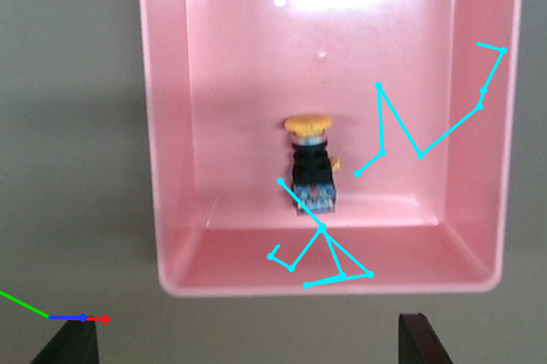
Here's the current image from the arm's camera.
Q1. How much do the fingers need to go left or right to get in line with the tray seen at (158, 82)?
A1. left: 72 mm

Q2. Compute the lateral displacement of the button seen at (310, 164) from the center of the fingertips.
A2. right: 36 mm

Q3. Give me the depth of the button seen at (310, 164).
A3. approximately 415 mm

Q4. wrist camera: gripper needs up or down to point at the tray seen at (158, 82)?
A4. up

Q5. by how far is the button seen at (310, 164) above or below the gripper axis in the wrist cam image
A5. up: 8 mm

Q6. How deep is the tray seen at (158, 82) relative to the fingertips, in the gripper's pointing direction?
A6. approximately 198 mm

